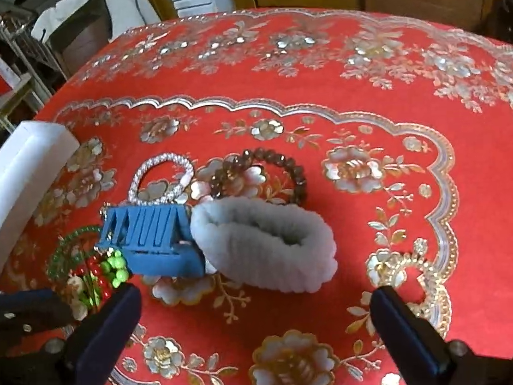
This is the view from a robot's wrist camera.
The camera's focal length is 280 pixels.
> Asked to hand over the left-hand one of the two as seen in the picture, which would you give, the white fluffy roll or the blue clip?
the blue clip
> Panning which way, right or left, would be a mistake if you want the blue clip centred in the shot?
right
